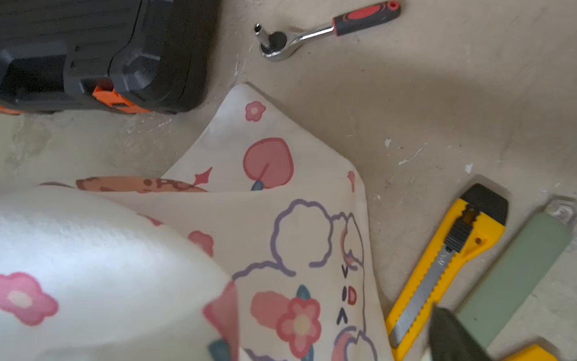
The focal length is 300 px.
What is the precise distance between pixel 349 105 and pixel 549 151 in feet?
0.56

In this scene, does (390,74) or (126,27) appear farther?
(126,27)

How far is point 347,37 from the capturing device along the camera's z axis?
29.8 cm

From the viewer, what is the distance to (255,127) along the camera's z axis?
316 mm

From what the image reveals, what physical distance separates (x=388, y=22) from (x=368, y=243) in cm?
20.3

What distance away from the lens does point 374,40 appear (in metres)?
0.29

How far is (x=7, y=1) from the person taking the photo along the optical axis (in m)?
0.41

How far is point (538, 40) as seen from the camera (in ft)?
0.73

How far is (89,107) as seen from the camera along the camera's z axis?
14.81 inches

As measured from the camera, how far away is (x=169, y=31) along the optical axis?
307 mm

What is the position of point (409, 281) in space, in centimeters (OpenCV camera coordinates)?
(9.8, 7.5, 23.5)

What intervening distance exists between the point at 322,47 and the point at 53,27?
0.30 metres

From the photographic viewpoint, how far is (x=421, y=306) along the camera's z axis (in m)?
0.23

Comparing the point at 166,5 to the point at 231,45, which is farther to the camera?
the point at 231,45

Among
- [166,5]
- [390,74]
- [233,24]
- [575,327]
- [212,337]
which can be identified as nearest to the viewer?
[212,337]

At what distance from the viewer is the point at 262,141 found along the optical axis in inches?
12.13

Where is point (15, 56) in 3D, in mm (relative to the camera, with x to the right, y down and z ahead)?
(-317, -139, 393)

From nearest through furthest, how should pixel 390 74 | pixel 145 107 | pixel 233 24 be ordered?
1. pixel 390 74
2. pixel 145 107
3. pixel 233 24

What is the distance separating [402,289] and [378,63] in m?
0.20

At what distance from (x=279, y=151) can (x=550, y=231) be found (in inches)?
9.13

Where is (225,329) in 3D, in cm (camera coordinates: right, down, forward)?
(-1.6, 3.7, 8.7)

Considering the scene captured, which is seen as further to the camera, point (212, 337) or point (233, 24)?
point (233, 24)

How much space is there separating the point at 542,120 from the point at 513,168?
4.4 centimetres
